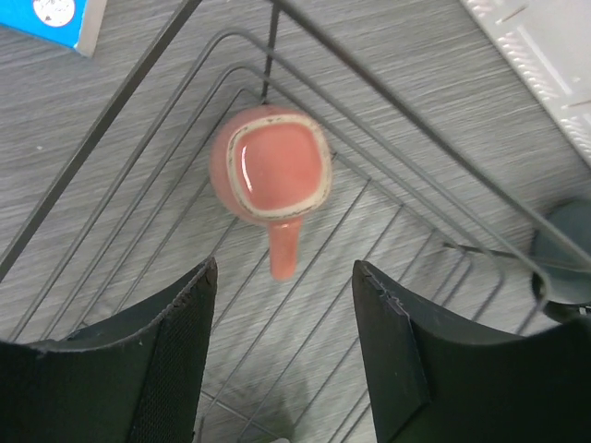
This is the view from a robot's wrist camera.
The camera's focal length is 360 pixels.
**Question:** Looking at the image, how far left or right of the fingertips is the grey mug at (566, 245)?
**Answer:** It comes to 13cm right.

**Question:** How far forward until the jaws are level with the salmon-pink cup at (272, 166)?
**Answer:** 3cm or so.

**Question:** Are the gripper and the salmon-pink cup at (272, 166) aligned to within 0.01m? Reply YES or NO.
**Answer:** NO.

